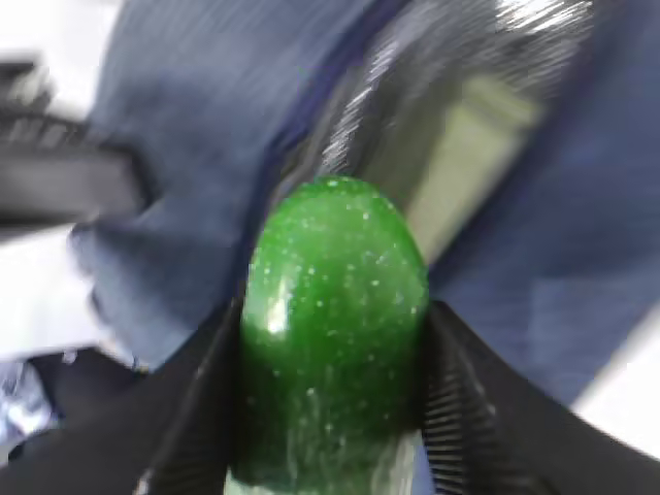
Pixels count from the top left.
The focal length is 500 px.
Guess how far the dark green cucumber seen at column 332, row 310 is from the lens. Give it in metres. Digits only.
0.094
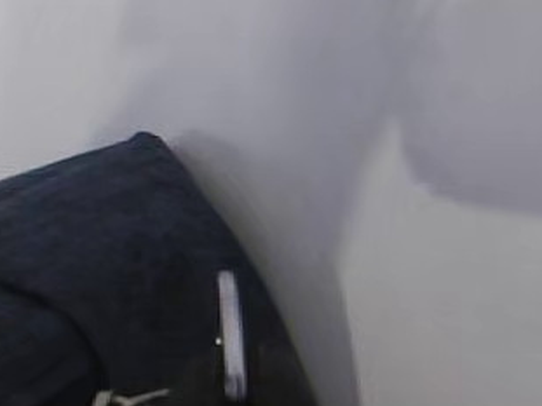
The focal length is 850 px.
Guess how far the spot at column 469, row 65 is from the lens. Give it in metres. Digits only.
0.165
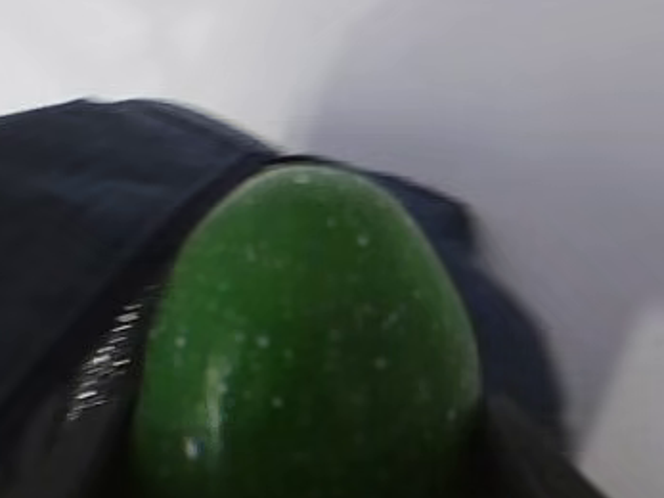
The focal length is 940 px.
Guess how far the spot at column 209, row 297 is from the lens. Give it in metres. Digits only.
0.100
